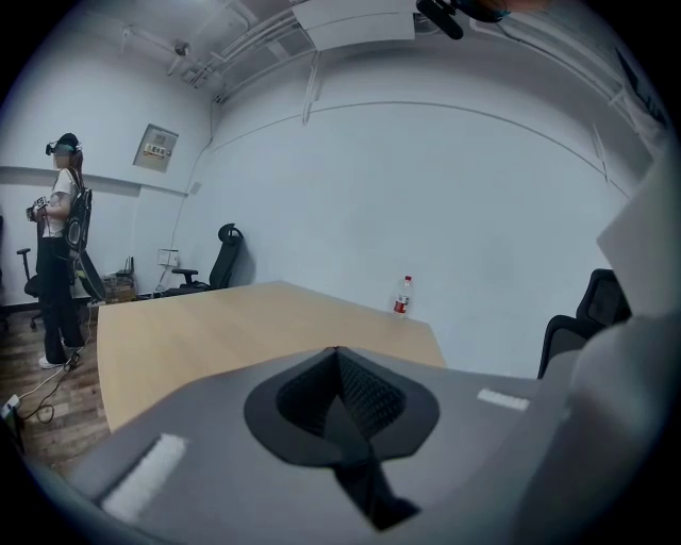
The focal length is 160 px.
<question>Distance of point (297, 202) from camera < 200 centimeters?</question>
<answer>yes</answer>
<question>Depth check: is point (325, 124) in front of the bottle seen at (402, 295) from the camera's point of view?</question>
<answer>no</answer>
<question>Does point (304, 133) fall at a range of less than 200 centimeters from the camera?</question>
<answer>yes</answer>
<question>Depth check: which is nearer the camera, point (235, 141) or point (324, 219)?</question>
<answer>It looks like point (324, 219) is nearer.</answer>
<question>Of point (334, 185) and point (421, 243), is the latter farther from the camera?</question>
<answer>no</answer>
<question>Between point (304, 133) and the bottle seen at (402, 295), how far is it?</question>
<answer>approx 140.3 centimeters</answer>
<question>What's the as-the-crow-flies distance from point (325, 124) to point (235, 141)?</question>
<answer>122.1 centimeters or so.</answer>
